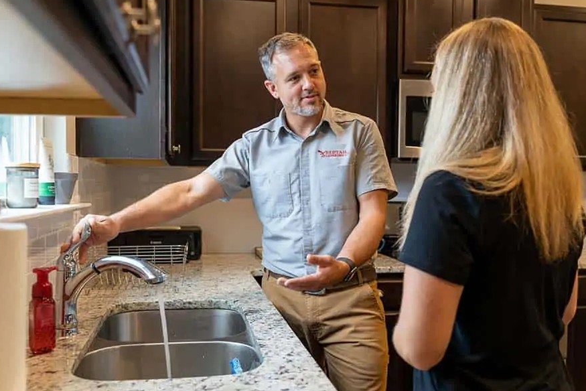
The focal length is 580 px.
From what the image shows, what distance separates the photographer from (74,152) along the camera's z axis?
6.80 feet

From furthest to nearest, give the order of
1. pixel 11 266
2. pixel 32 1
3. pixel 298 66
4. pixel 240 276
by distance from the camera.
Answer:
pixel 240 276
pixel 298 66
pixel 11 266
pixel 32 1

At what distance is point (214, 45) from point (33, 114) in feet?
6.37

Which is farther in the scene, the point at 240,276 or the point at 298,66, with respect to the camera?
the point at 240,276

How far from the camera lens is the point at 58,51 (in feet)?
1.60

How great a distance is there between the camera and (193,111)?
8.89 feet

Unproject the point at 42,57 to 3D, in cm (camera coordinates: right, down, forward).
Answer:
(-26, -14, 61)

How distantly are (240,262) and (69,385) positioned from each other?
1798mm

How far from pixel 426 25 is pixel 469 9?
0.24 meters

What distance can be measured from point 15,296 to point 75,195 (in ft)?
4.52

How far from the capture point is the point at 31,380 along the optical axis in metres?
1.06

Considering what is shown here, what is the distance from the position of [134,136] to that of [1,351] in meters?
1.58

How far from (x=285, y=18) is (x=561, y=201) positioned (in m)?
1.98

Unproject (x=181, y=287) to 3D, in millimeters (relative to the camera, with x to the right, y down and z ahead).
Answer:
(-398, 328, 2069)

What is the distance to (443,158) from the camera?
1044 millimetres

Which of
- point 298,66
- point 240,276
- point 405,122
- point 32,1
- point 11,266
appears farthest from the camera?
point 405,122

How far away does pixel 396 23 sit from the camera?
2.85m

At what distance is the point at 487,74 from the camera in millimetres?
1051

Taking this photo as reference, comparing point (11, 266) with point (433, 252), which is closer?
point (11, 266)

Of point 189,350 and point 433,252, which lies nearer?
point 433,252

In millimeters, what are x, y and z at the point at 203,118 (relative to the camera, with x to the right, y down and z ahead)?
(-415, -360, 2722)

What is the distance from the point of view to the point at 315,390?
3.28ft

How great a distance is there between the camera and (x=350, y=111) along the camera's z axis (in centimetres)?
281
